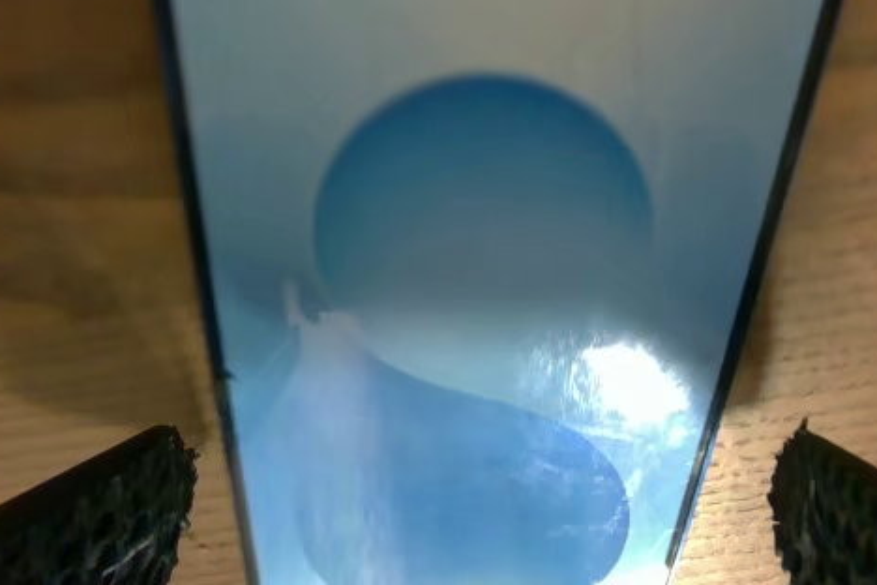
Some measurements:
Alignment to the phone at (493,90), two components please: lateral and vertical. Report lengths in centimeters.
Slide 0.2 cm to the right and 5.6 cm up.
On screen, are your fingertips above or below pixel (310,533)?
The fingertips appear above pixel (310,533) in the shot.
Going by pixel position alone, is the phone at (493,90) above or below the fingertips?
In the photo, the phone at (493,90) is above the fingertips.
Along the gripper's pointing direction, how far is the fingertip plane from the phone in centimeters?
Estimated 0.6 cm.
